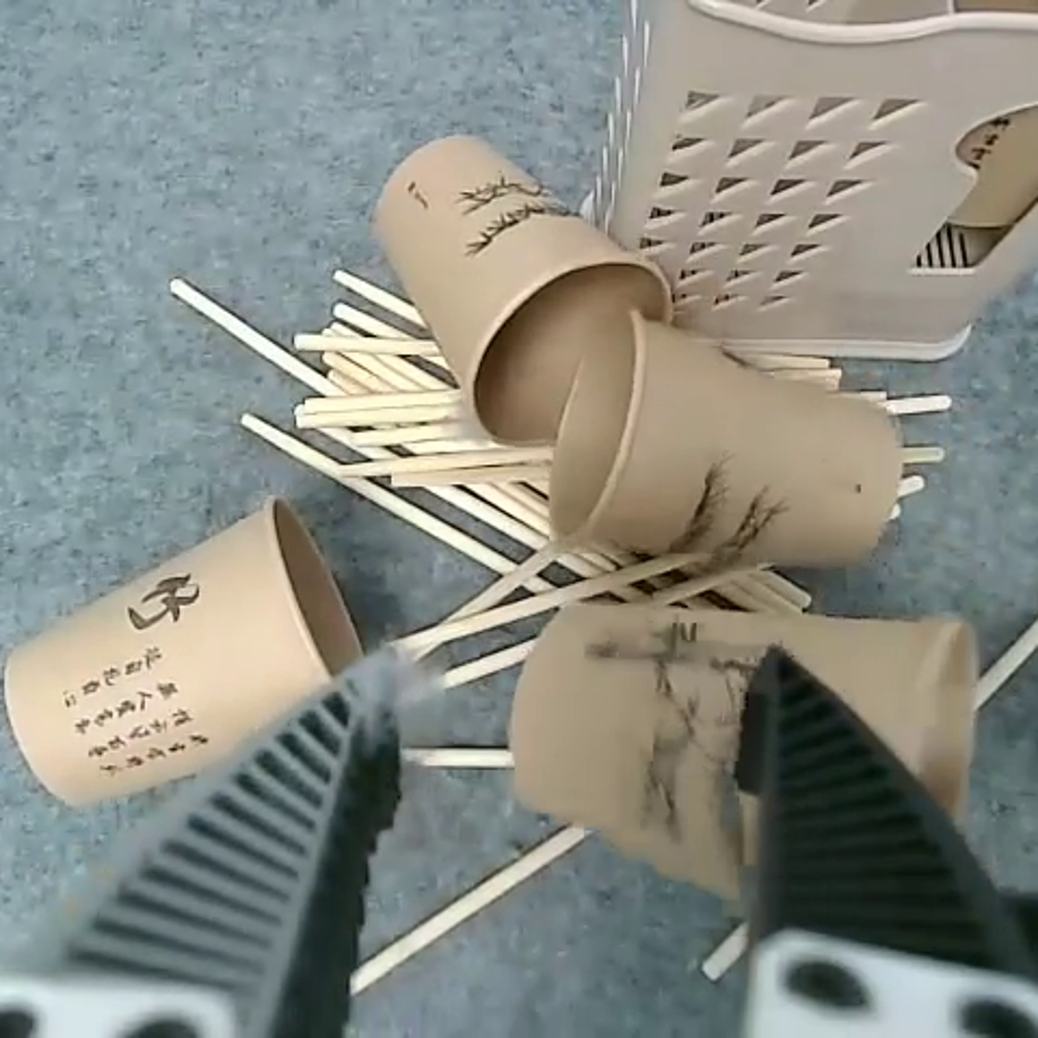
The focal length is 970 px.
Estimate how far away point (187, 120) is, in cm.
39.4
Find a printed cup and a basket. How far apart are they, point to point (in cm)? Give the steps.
Printed cup: pixel (180, 673), depth ~ 26.3 cm
Basket: pixel (805, 195), depth ~ 27.7 cm
Gap in the image plane ~ 21.8 cm
Depth gap = 27.7 - 26.3 = 1.4 cm
Total distance = sqrt(gap in the image plane**2 + depth gap**2) = sqrt(21.8**2 + 1.4**2) = 21.8 cm
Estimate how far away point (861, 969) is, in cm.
7.4
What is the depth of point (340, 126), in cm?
39.5
